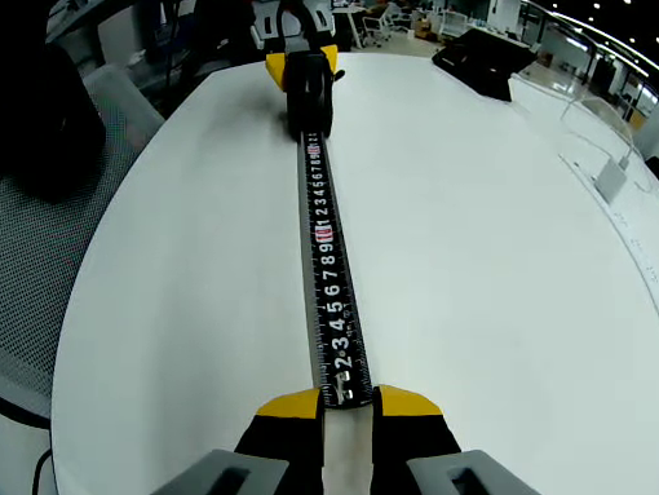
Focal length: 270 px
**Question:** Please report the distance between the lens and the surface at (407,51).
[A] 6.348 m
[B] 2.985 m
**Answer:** B

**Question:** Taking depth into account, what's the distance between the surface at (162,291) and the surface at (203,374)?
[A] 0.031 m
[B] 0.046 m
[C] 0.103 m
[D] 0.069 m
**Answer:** D

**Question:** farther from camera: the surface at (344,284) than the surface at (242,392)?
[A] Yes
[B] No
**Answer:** A

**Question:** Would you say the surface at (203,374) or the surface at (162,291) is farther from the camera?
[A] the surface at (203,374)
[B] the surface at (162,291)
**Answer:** B

